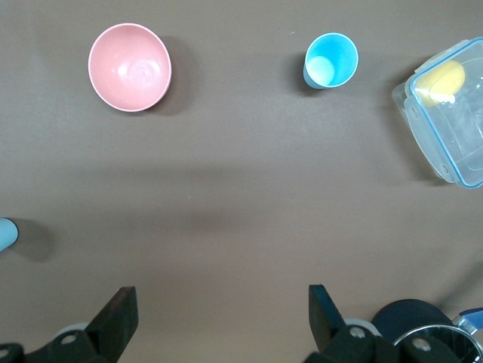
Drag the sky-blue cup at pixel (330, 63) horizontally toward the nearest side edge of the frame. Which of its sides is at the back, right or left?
left
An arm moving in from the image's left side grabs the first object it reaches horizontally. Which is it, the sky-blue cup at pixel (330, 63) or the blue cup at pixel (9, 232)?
the blue cup
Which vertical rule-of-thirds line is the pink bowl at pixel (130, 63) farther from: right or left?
right
